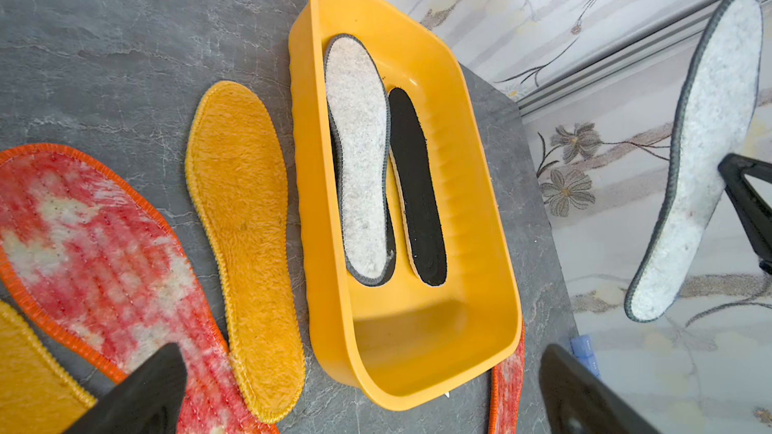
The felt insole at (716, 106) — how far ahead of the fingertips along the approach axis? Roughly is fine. approximately 7 inches
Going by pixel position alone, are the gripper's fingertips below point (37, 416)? no
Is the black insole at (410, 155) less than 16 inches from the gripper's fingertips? yes
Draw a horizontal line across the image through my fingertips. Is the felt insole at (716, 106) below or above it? above
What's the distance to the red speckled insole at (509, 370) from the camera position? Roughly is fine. approximately 17 inches
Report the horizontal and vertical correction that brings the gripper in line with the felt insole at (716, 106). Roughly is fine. 10 inches to the right / 0 inches up
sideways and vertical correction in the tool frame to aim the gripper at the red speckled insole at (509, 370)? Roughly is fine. 7 inches to the right / 13 inches down
